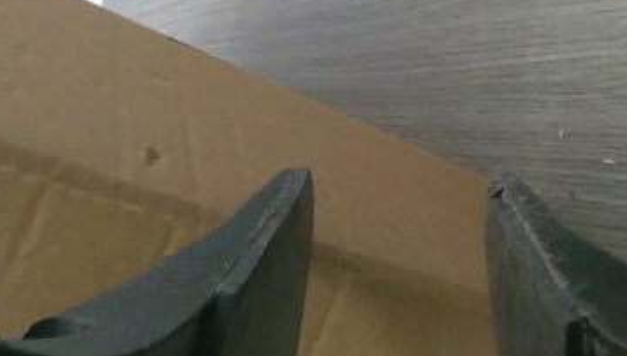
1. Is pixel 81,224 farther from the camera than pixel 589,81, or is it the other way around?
pixel 589,81
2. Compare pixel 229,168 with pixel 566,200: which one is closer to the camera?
pixel 229,168
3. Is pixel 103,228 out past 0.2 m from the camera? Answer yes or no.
no
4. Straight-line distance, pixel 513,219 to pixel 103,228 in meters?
about 0.078 m
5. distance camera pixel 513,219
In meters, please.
about 0.113 m
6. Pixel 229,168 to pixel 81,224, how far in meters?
about 0.034 m
